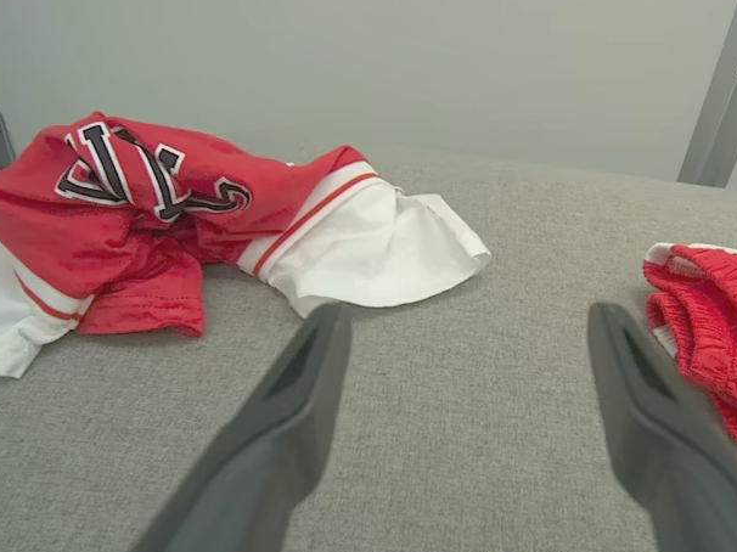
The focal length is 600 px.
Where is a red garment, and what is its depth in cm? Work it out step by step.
Location: (128, 200)
Edges: (152, 329), (179, 129)
Size in the image = sqrt((179 - 152)^2 + (329 - 129)^2) = 202 px
True size ≈ 9.9 cm
Distance from the camera = focal length * true size / size in the image = 600 * 9.9 / 202 = 29.4 cm
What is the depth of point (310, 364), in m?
0.09
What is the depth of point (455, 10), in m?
0.73
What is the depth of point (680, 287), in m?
0.30
